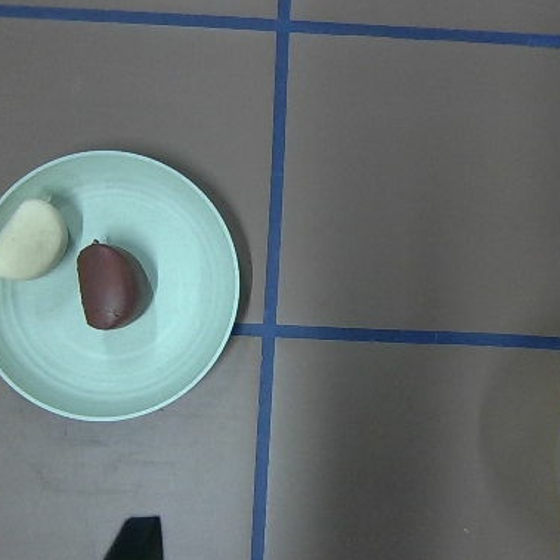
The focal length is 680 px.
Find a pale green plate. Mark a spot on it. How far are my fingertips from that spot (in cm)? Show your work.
Where the fingertips would meet: at (367, 530), depth ≈ 16.0 cm
Pale green plate: at (121, 200), depth ≈ 53.3 cm
Forward = object depth − fingertip depth = 53.3 − 16.0 = 37.3 cm
Right of the fingertips ≈ -16.4 cm
Down from the fingertips ≈ -12.2 cm
Straight-line distance = √(forward² + right² + down²) = √(37.3² + (-16.4)² + (-12.2)²) = 42.5 cm
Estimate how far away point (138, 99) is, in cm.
54.1
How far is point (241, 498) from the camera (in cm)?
53.1
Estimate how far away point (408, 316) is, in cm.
53.8
